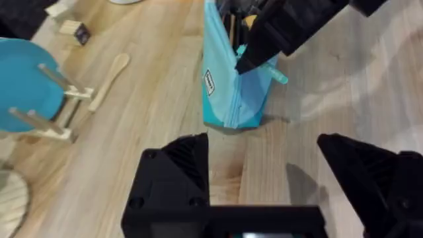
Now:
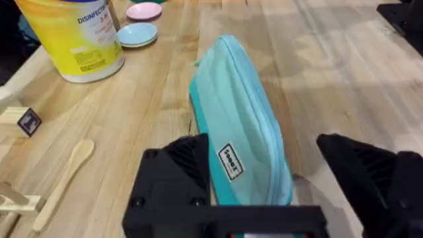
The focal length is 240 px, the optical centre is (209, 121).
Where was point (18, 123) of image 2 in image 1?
[73, 35]
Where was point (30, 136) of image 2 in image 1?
[82, 46]
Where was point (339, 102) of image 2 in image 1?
[336, 46]
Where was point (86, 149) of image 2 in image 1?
[123, 61]
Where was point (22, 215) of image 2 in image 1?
[81, 100]
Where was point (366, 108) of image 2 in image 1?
[359, 53]
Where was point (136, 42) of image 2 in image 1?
out of view
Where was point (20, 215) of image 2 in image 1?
[80, 100]
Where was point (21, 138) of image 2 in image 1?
[76, 46]
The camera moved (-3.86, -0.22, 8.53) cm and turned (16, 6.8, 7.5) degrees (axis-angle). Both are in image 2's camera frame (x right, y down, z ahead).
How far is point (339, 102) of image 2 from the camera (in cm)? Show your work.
Same point in image 1: (336, 46)
Lens distortion: small
Without the rotation = (336, 46) rotated by (-16, -6.8, -7.5) degrees = (291, 105)
Parallax in x = 291 − 339 = -48 px
Pixels from centre = 291 − 209 = 82 px
Depth = (focal length × move right − pixels from centre × move ahead) / parallax = (240 × (-3.86) − 82 × 8.53) / (-48) = (-926.4 − 699.46) / (-48) = -1625.86 / (-48) = 33.9 cm
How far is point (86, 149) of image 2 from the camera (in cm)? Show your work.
Same point in image 1: (123, 61)
Lens distortion: small
Without the rotation = (123, 61) rotated by (-16, -6.8, -7.5) degrees = (89, 142)
Parallax in y = 142 − 149 = -7 px, too small to triangulate
Depth ≈ 29.9 cm
